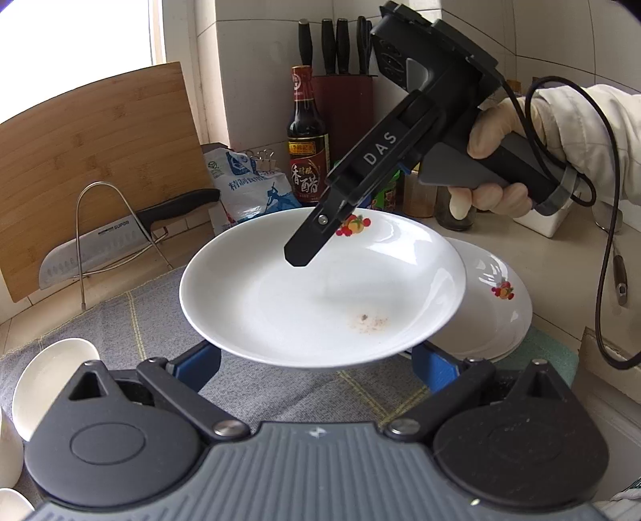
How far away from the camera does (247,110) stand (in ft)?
1.50

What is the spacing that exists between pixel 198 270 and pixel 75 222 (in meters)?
0.29

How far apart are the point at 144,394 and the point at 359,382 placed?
17.7 centimetres

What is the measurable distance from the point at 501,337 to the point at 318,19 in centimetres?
61.9

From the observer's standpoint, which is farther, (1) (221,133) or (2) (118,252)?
(1) (221,133)

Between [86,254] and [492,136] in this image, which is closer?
[492,136]

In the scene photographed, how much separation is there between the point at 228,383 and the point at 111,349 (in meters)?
0.15

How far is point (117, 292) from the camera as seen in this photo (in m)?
0.34

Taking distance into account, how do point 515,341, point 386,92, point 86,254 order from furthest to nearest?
point 386,92, point 86,254, point 515,341

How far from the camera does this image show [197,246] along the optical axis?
1.410 ft

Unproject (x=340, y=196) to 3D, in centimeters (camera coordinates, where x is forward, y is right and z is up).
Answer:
(14.0, 1.1, 3.5)

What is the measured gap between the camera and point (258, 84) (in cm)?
44.5

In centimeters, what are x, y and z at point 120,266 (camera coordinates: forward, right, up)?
(39.8, -30.9, 0.4)

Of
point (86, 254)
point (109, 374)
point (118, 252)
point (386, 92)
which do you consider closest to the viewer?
point (109, 374)

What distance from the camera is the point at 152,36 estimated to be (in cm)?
39.8

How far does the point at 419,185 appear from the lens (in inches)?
17.22

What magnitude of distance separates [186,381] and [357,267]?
0.13 m

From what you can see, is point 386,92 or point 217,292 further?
point 386,92

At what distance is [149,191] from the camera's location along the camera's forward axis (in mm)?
360

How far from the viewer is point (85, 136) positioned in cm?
28.6

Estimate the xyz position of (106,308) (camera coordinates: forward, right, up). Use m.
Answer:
(0.311, -0.269, -0.051)

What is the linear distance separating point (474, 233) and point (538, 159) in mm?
278

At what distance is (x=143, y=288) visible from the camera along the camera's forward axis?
0.35m
